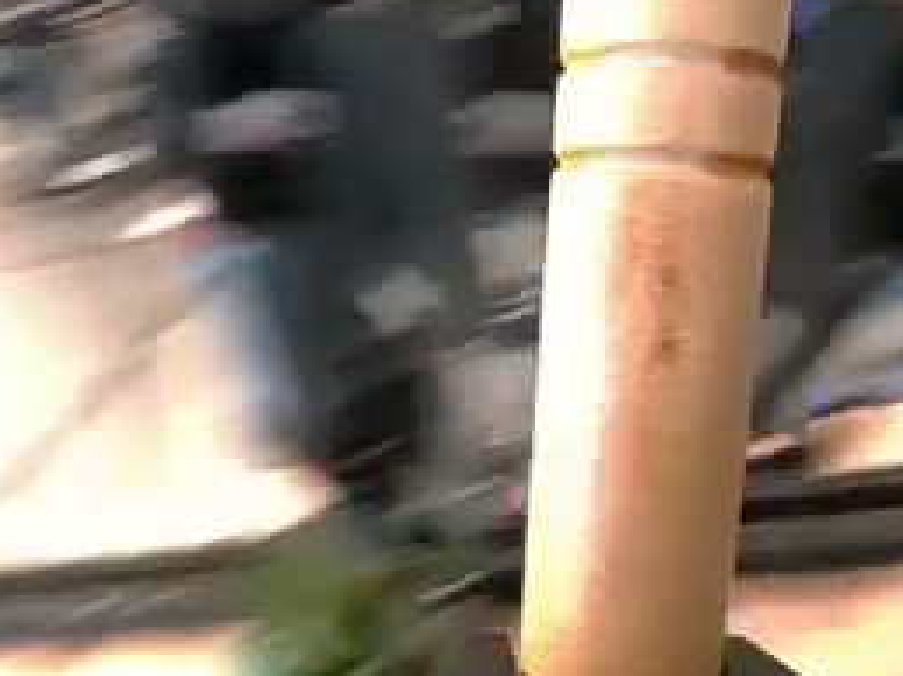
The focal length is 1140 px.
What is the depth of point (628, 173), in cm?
8.7
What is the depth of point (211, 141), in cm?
26.8
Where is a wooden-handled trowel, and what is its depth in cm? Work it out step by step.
Position in the image: (652, 327)
Opposite edges: (529, 489), (738, 503)
Size in pixels = √((738 - 529)² + (503 - 489)²) = 209 px
Actual size ≈ 1.7 cm
Depth = focal length × actual size / size in pixels = 1140 × 1.7 / 209 = 9.3 cm
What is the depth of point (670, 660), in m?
0.093
